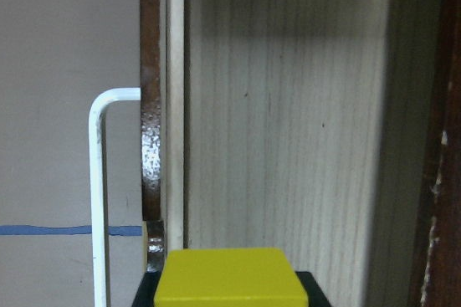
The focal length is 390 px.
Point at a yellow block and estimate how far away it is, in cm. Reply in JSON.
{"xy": [237, 300], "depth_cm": 12.9}
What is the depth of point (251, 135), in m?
0.255
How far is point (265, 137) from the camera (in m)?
0.256
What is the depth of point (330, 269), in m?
0.273
